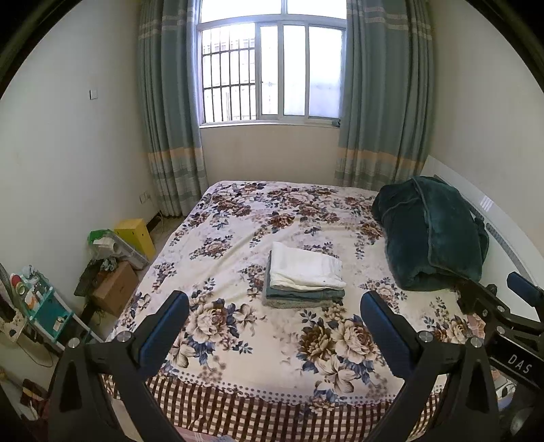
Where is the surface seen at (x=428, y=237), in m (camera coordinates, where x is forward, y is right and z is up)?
(0.786, 0.719, -0.040)

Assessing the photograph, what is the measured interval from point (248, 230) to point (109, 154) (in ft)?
4.86

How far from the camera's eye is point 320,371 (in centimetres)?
57.9

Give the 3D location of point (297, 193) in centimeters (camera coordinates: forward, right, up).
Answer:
(151.7, 16.3, 26.2)

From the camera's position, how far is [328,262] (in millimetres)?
846

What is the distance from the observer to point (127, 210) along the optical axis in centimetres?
166.6

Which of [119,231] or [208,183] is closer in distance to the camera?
[119,231]

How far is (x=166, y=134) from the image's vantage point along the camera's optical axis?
5.600ft

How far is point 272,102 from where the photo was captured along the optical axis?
175.7 cm

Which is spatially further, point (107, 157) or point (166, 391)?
point (107, 157)

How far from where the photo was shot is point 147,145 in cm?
176.5

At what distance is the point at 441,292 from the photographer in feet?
2.60

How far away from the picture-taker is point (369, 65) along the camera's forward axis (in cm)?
121.3

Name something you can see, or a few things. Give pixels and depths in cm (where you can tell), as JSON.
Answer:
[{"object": "window", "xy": [272, 71]}, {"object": "bed", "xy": [238, 258], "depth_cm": 97.1}]

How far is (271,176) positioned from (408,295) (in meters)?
1.56

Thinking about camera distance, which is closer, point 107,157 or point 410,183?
point 410,183

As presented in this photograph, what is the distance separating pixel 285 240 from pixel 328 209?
0.44 metres

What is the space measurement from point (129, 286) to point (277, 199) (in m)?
1.35
